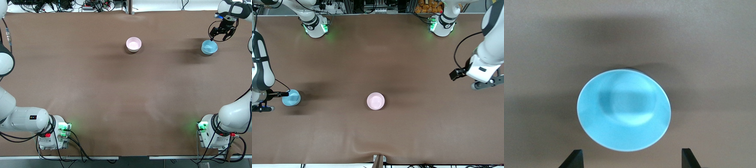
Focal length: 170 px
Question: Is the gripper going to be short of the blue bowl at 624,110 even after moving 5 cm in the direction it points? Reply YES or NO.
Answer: YES

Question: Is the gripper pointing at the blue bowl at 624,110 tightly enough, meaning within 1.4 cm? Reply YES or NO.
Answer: NO

